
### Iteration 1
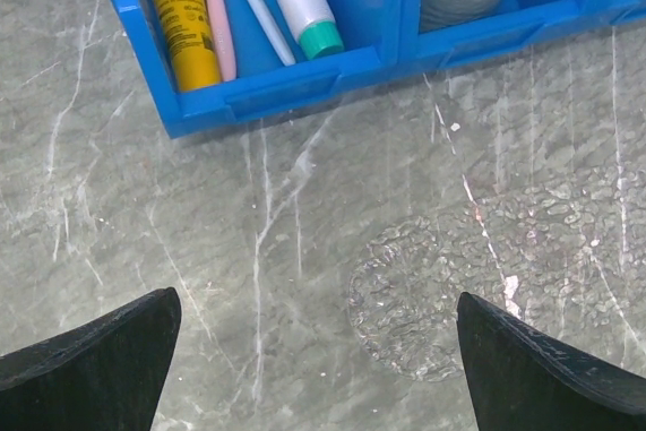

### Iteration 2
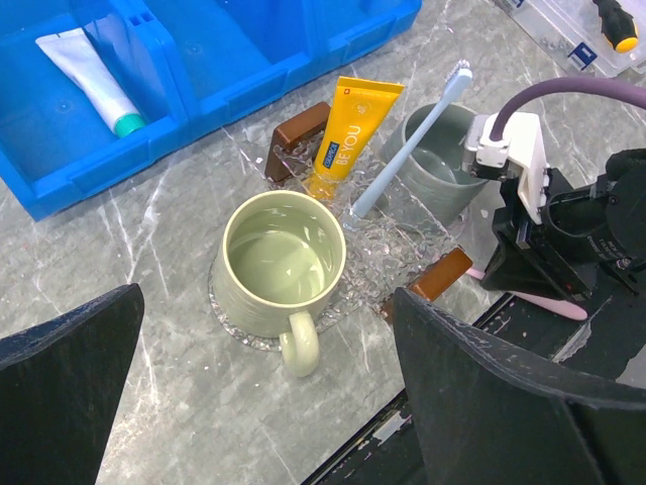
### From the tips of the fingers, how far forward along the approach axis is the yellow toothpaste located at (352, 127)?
Around 19.1 centimetres

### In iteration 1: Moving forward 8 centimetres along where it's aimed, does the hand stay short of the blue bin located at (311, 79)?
Yes

